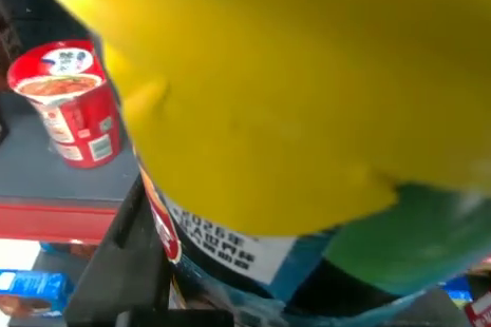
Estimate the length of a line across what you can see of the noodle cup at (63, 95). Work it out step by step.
True size: about 12.8 cm
Opposite edges: (42, 46), (94, 166)
Apparent size = sqrt((94 - 42)^2 + (166 - 46)^2) = 131 px
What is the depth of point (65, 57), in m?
0.327
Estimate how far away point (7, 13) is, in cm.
42.0
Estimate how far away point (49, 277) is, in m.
0.609
